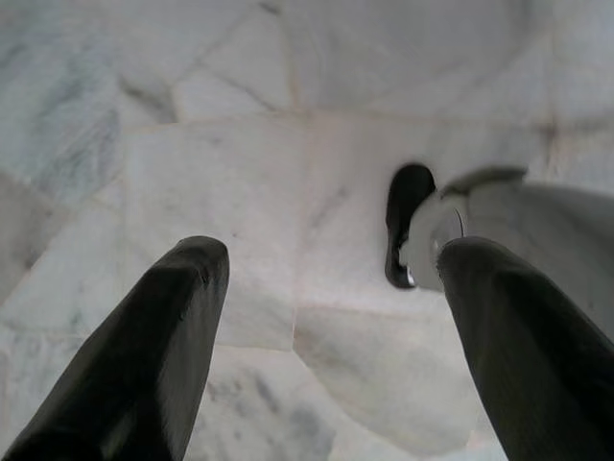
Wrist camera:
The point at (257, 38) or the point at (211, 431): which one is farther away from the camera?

the point at (211, 431)

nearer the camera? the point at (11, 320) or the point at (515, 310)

the point at (515, 310)

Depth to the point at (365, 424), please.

approx. 680 mm

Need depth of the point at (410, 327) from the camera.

approx. 640 mm

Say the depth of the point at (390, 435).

approx. 678 mm

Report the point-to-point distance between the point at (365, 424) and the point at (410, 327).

approx. 197 mm

